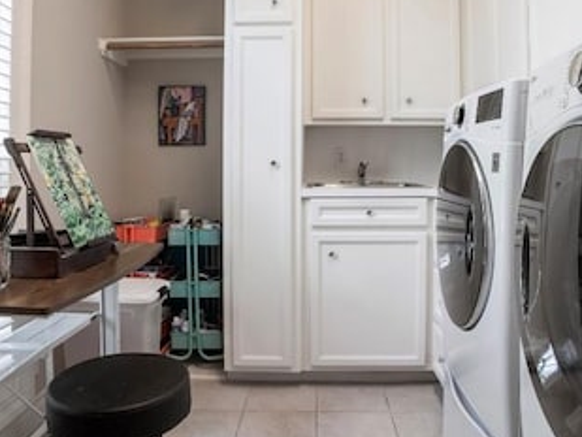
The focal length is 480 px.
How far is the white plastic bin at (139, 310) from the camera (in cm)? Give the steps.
Edge pixels: (143, 276), (141, 352)
True span ≈ 34.2 cm
Span in pixels = sqrt((143 - 141)^2 + (352 - 276)^2) = 76 px
Distance from the camera = focal length * true span / span in pixels = 480 * 34.2 / 76 = 216.0 cm
